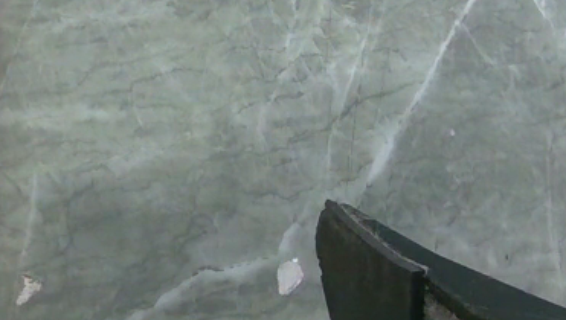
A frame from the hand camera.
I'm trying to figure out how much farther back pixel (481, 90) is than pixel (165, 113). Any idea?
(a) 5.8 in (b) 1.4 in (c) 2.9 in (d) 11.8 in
(b) 1.4 in
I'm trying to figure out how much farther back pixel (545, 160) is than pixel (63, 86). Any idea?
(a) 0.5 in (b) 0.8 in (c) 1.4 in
(c) 1.4 in
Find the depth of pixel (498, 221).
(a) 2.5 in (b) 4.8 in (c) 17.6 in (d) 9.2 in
(d) 9.2 in
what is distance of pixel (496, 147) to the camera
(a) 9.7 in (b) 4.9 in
(a) 9.7 in
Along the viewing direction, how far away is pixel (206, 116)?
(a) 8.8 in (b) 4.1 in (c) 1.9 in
(a) 8.8 in
